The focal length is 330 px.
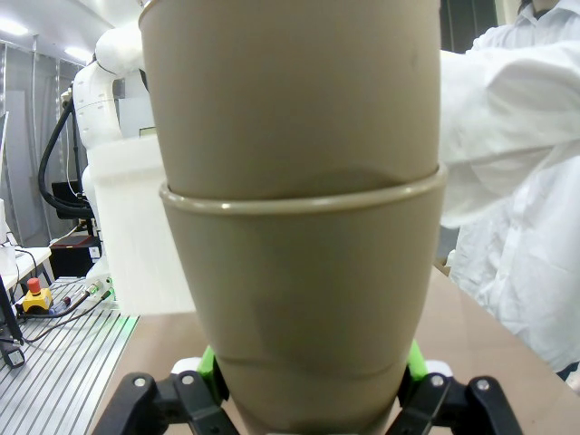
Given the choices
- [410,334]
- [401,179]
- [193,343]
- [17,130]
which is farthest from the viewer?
[17,130]

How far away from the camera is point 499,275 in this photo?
497 mm

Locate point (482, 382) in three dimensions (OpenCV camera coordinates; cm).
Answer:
(6.1, 4.8, 8.1)

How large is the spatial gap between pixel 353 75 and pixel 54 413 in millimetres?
687

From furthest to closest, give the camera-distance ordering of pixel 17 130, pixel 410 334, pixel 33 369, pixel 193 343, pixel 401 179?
pixel 17 130 > pixel 33 369 > pixel 193 343 > pixel 410 334 > pixel 401 179

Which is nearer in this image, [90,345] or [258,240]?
[258,240]

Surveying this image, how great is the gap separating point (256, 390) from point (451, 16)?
6218mm

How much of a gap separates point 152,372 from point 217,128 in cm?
42.9

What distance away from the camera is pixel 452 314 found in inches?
19.68

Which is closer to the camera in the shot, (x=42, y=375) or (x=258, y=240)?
(x=258, y=240)

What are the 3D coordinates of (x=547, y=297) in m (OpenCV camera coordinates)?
(0.403, 0.106, 0.384)

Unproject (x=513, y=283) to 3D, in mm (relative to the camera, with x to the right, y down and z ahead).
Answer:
(385, 93, 461)

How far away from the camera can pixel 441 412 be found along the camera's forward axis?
3.24 inches

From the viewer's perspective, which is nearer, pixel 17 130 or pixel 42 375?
pixel 42 375

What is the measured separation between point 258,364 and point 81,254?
2.417 m

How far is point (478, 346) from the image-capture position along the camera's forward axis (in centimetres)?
40.6

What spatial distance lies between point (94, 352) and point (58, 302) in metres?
0.305

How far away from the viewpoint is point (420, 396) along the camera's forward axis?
84 mm

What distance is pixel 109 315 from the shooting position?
75.0 centimetres

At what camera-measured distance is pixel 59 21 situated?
2534 mm

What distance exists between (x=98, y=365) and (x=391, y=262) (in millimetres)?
717

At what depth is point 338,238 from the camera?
61 millimetres

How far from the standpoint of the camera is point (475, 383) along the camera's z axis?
8.2 centimetres
